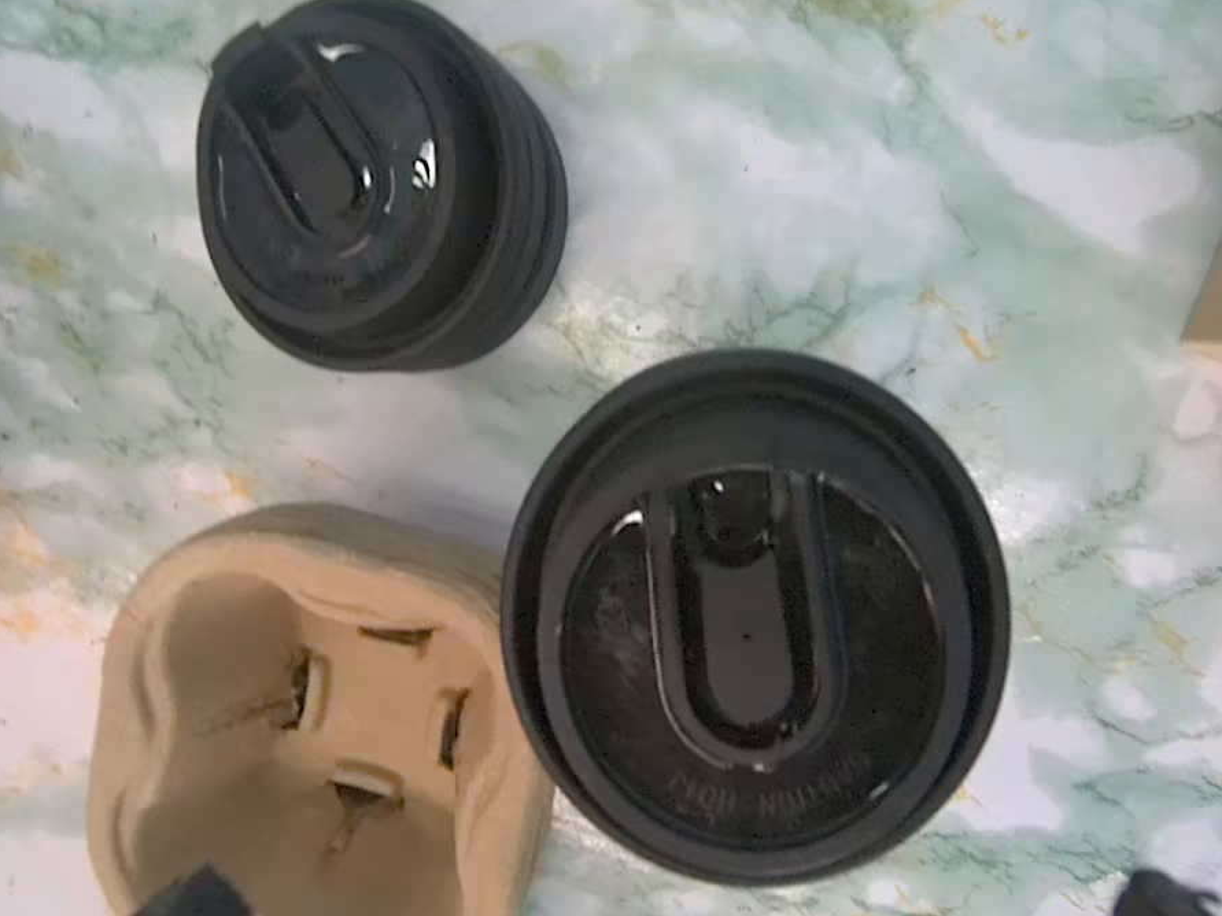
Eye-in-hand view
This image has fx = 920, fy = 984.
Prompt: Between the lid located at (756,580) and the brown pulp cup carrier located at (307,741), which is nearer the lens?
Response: the lid

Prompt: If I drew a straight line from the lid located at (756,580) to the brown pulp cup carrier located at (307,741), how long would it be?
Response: 6.6 inches

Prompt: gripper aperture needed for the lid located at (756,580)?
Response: 3.4 inches

